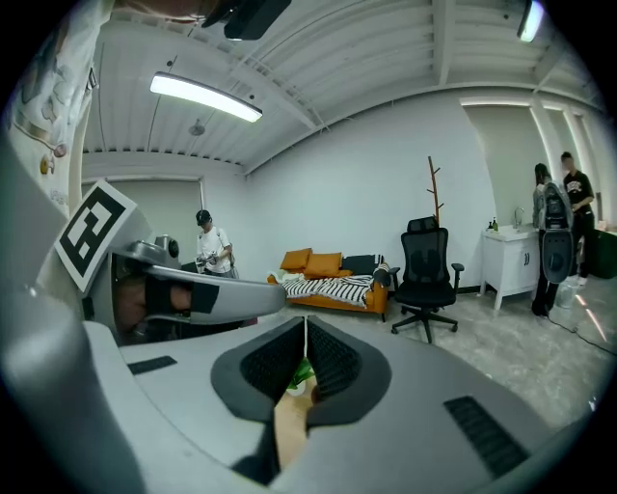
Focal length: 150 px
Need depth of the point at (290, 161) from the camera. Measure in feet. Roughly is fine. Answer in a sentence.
The point at (290, 161) lies at roughly 8 ft from the camera.

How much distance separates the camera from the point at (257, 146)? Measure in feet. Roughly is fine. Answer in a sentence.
Along the camera's viewing axis, the point at (257, 146) is 8 ft out.

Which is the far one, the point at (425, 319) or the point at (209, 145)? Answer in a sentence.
When the point at (425, 319) and the point at (209, 145) are compared by camera distance, the farther is the point at (209, 145).

